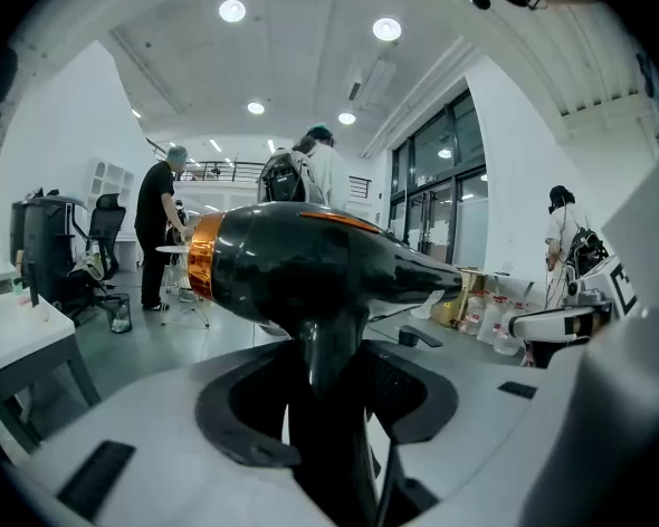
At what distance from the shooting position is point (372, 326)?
176.9 cm

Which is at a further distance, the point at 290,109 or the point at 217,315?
the point at 290,109

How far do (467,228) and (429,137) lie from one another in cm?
291.2

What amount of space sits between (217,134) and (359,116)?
5901 millimetres

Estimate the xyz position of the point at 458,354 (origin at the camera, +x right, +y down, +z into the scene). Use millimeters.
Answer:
(1197, 854, 1230)

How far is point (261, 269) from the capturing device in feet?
0.264

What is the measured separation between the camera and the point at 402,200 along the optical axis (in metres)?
4.716

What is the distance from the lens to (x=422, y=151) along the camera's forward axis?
3.842 meters

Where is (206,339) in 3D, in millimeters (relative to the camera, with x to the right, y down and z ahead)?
(-944, 598, 1050)

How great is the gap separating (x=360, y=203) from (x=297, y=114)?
165.23 inches

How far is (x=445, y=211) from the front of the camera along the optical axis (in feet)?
10.300

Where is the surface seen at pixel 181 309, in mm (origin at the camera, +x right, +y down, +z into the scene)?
(-1525, 494, 1359)

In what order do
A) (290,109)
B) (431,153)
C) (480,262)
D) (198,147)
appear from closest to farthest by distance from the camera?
(480,262) < (431,153) < (290,109) < (198,147)

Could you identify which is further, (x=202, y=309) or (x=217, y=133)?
(x=217, y=133)

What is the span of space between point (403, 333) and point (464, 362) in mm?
1479

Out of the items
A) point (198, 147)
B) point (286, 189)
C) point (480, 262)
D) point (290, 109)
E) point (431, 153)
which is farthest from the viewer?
point (198, 147)

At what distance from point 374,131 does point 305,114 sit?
2.665m

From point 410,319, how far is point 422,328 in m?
0.246

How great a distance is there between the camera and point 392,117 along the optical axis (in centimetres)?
373.8

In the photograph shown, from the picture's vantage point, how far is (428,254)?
140.63 inches

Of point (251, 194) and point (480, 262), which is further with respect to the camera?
point (251, 194)

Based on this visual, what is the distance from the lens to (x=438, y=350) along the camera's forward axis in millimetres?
1330

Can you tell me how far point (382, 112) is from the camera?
4223 mm
